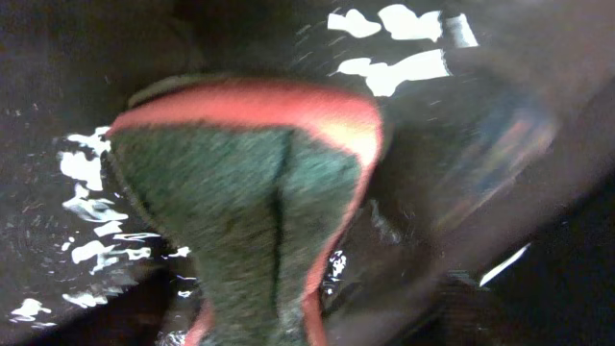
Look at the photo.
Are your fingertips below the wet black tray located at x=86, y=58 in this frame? yes
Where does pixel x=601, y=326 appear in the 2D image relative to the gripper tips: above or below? below
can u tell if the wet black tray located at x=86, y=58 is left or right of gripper left
